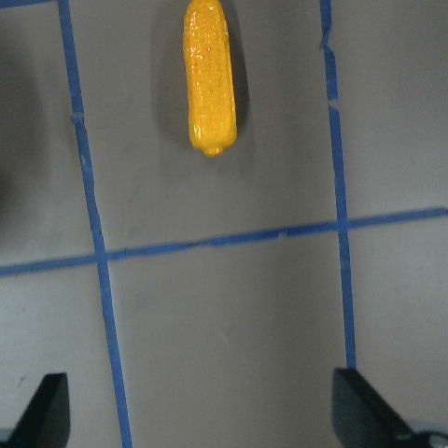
Q1. How far must you still advance to be level with the corn?
[A] 21.5 cm
[B] 9.3 cm
[C] 14.2 cm
[D] 6.1 cm
A1. [A]

Q2. To center the gripper's aim on the corn, which vertical direction in the camera picture?
[A] down
[B] up
A2. [B]

Q3. how far sideways is the corn from the tool tip
[A] 2.7 cm right
[B] 2.7 cm left
A3. [A]

